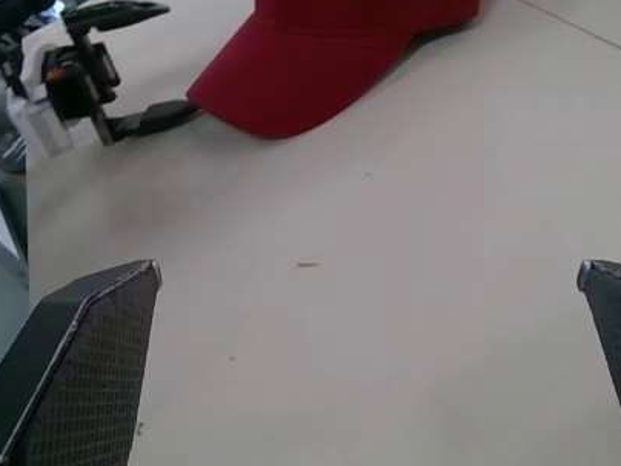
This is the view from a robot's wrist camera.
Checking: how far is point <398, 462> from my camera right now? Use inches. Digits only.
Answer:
9.3
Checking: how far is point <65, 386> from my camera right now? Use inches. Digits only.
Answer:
2.6
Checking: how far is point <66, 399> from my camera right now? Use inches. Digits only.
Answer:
2.6
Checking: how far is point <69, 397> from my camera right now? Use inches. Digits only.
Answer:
2.6
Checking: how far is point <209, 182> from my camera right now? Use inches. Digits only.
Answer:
16.1
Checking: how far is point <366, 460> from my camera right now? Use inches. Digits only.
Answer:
9.5
